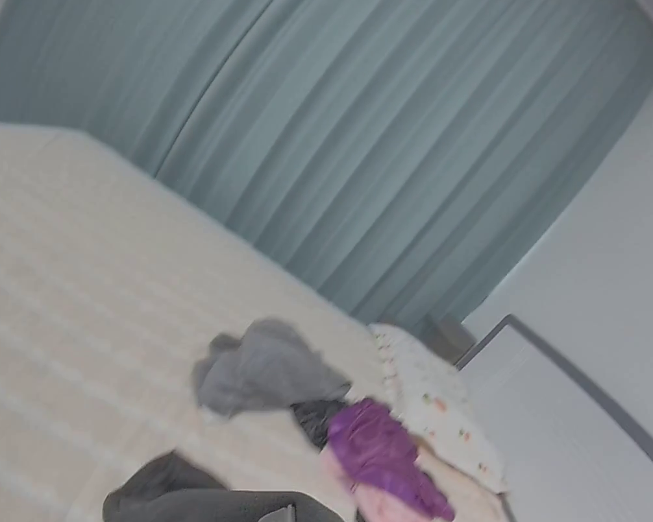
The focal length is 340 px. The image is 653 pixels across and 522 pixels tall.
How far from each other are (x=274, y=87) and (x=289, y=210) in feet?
1.86

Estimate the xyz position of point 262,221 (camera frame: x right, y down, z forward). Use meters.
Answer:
(-0.300, -0.193, 1.608)

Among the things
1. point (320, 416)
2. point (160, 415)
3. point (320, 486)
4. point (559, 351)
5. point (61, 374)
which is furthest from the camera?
point (559, 351)

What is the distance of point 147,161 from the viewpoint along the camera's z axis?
1.54 metres

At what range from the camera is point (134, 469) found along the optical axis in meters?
0.27

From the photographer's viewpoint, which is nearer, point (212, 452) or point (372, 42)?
point (212, 452)

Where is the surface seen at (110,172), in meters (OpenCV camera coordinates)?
(-0.724, -0.336, 1.035)

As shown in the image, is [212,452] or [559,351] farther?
[559,351]

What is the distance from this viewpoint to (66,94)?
1462 mm

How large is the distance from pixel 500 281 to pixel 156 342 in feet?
5.51

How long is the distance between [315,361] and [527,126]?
1626mm

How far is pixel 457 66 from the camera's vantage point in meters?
1.47

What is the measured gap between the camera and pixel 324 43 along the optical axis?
57.27 inches

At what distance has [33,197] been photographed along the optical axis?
1.930 feet

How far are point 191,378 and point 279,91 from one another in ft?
4.60

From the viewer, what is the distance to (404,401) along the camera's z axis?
834mm

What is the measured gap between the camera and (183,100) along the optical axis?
4.885 ft

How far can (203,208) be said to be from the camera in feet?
5.23

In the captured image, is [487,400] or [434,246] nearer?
[487,400]

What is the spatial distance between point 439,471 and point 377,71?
1.58 meters

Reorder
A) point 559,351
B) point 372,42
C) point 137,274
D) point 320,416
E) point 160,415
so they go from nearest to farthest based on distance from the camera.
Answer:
point 160,415 → point 320,416 → point 137,274 → point 559,351 → point 372,42

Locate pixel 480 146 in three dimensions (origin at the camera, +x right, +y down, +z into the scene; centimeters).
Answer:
(72.0, -56.4, 154.2)

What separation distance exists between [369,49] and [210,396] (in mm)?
1593
